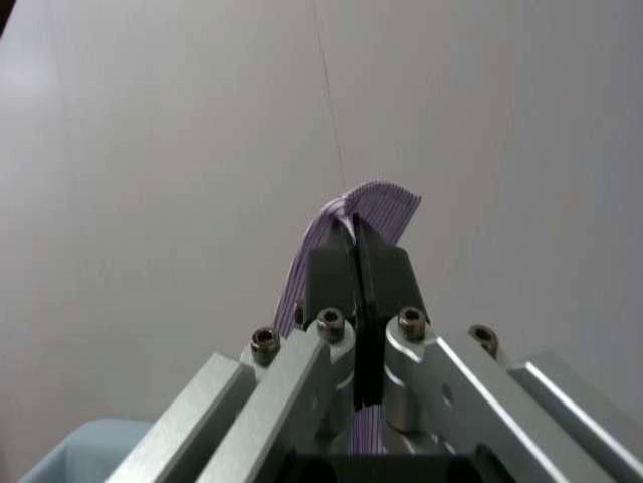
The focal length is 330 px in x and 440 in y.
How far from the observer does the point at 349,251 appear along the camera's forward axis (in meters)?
0.131

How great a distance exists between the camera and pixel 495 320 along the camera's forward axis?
0.404m

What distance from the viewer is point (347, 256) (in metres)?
0.127

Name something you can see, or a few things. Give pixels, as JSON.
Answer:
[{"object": "pinched cloth", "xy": [385, 206]}]
